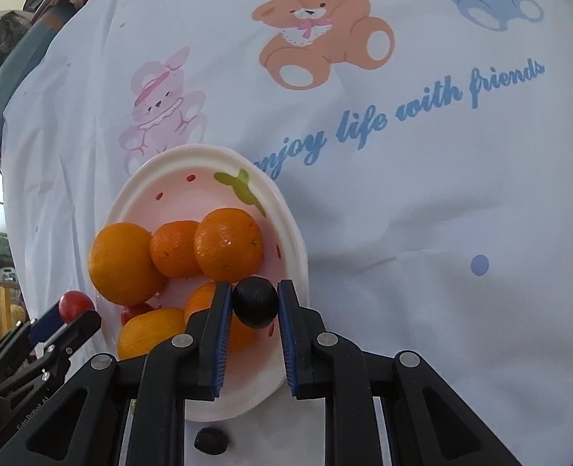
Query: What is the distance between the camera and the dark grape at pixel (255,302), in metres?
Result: 0.111
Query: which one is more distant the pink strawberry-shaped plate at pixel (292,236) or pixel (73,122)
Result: pixel (73,122)
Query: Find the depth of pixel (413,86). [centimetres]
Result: 13.7
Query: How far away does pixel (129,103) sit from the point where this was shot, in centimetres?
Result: 24.5
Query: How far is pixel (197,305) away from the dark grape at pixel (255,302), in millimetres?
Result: 48
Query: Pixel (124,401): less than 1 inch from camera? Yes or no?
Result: No.
